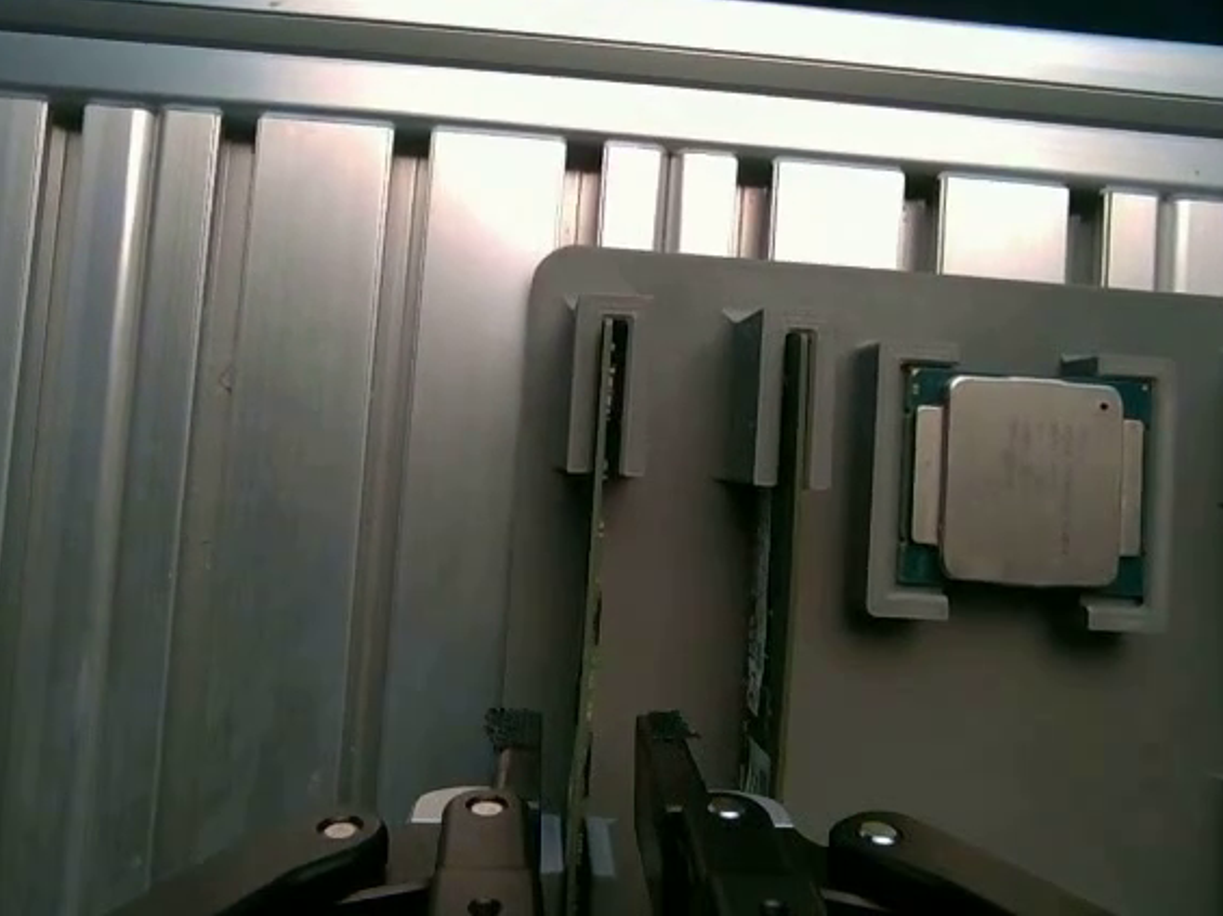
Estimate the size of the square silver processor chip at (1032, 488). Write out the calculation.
Physical size ≈ 4.2 cm
Endpoints: (1029, 586), (1037, 380)
Size in the image = √((1037 − 1029)² + (586 − 380)²) = 206 px
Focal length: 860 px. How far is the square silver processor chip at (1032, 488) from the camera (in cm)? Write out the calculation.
Distance from the camera = focal length × physical size / size in the image = 860 × 4.2 / 206 = 17.5 cm
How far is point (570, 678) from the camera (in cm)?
18.6
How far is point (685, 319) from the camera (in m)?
0.189
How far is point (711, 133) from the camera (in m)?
0.198
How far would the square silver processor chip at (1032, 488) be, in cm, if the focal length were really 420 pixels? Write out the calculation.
Distance from the camera = focal length × physical size / size in the image = 420 × 4.2 / 206 = 8.6 cm
